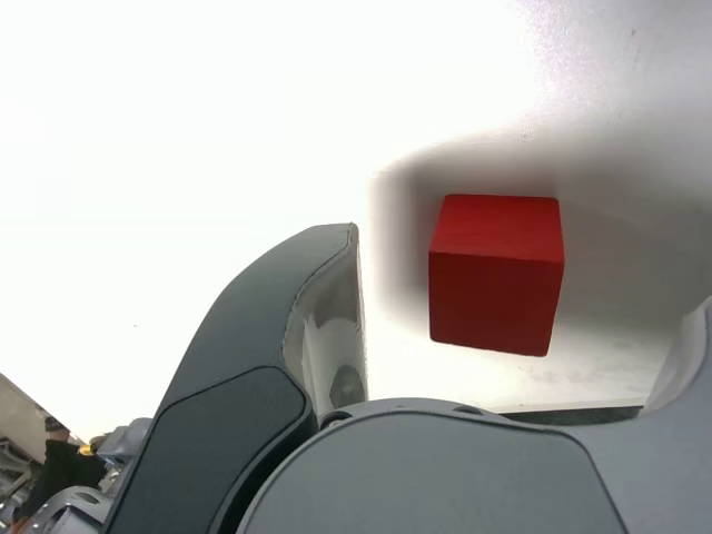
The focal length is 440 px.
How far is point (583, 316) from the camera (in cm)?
17.8
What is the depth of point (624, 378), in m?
0.191
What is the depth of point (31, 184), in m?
0.243
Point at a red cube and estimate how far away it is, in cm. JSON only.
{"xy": [495, 256], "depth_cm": 13.0}
